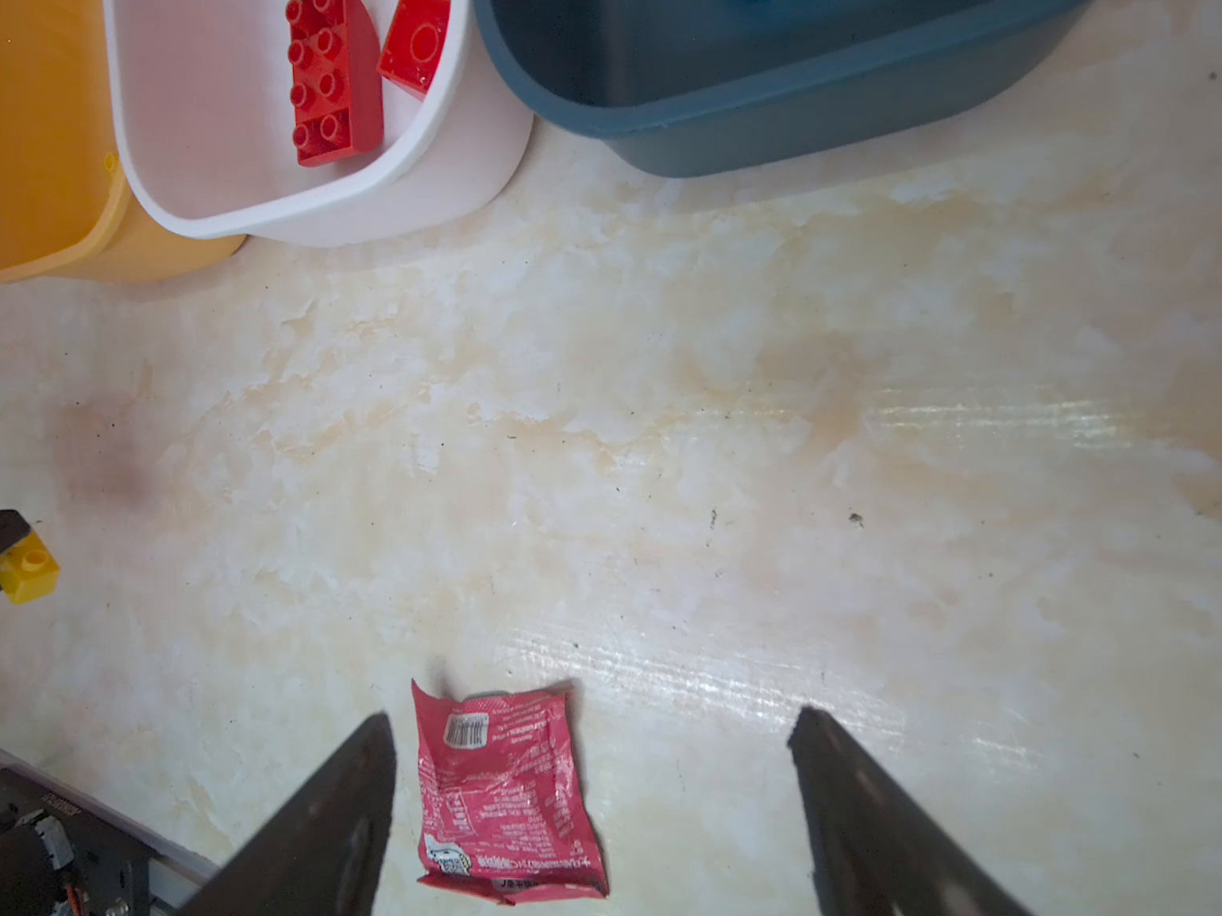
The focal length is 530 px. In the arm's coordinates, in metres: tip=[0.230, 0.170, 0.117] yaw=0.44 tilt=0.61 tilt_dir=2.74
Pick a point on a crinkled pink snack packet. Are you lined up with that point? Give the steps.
Crinkled pink snack packet: pixel (510, 844)
Spot straight below the gripper: (713, 582)
Offset right in the image ≈ -0.078 m
Offset up in the image ≈ -0.104 m
Image right, in the arm's axes = (cos(yaw), sin(yaw)) = (cos(0.44), sin(0.44)) = (0.905, 0.426)
Image up, in the arm's axes = (-sin(yaw), cos(yaw)) = (-0.426, 0.905)
Move = offset right * image right + offset up * image up = -0.078 * (0.905, 0.426) + (-0.104) * (-0.426, 0.905) = (-0.026, -0.127) m
Target = tip + move = (0.230, 0.170) + (-0.026, -0.127) = (0.204, 0.043) m
Length of the move = sqrt((-0.026)^2 + (-0.127)^2) = 0.130 m
Lined up (within 0.02 m)? 0.130 >= 0.02, so no
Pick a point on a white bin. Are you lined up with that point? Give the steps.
White bin: pixel (198, 40)
Spot straight below the gripper: (713, 582)
Offset right in the image ≈ -0.212 m
Offset up in the image ≈ 0.208 m
Image right, in the arm's axes = (cos(yaw), sin(yaw)) = (cos(0.44), sin(0.44)) = (0.905, 0.426)
Image up, in the arm's axes = (-sin(yaw), cos(yaw)) = (-0.426, 0.905)
Move = offset right * image right + offset up * image up = -0.212 * (0.905, 0.426) + 0.208 * (-0.426, 0.905) = (-0.280, 0.098) m
Target = tip + move = (0.230, 0.170) + (-0.280, 0.098) = (-0.050, 0.268) m
Length of the move = sqrt((-0.280)^2 + 0.098^2) = 0.297 m
Lined up (within 0.02 m)? 0.297 >= 0.02, so no
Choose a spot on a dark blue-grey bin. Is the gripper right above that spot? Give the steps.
Dark blue-grey bin: pixel (875, 54)
Spot straight below the gripper: (713, 582)
Offset right in the image ≈ 0.046 m
Offset up in the image ≈ 0.122 m
Image right, in the arm's axes = (cos(yaw), sin(yaw)) = (cos(0.44), sin(0.44)) = (0.905, 0.426)
Image up, in the arm's axes = (-sin(yaw), cos(yaw)) = (-0.426, 0.905)
Move = offset right * image right + offset up * image up = 0.046 * (0.905, 0.426) + 0.122 * (-0.426, 0.905) = (-0.010, 0.130) m
Target = tip + move = (0.230, 0.170) + (-0.010, 0.130) = (0.220, 0.300) m
Length of the move = sqrt((-0.010)^2 + 0.130^2) = 0.130 m
Lined up (within 0.02 m)? 0.130 >= 0.02, so no
